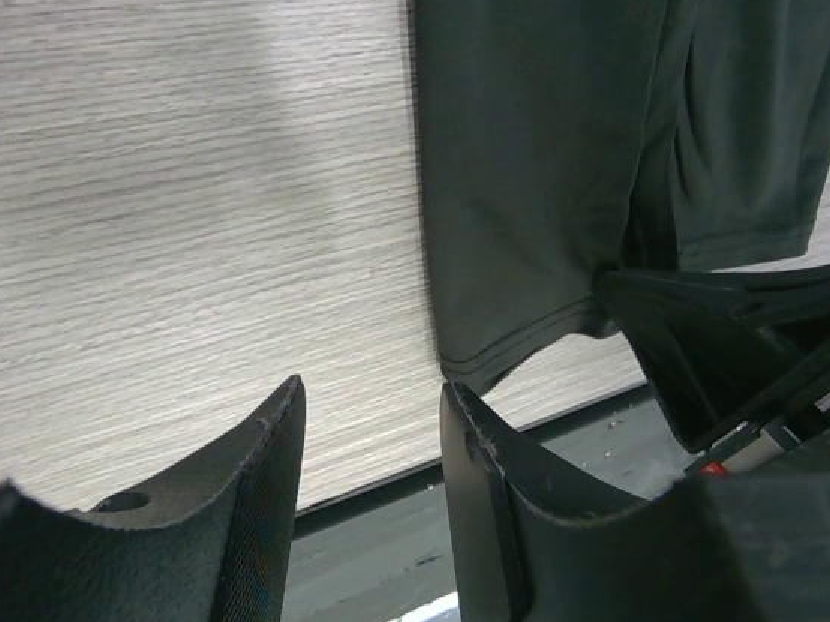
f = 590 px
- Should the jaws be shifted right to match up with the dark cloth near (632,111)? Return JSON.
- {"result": true}
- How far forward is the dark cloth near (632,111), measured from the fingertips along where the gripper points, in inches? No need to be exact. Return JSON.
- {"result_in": 5}
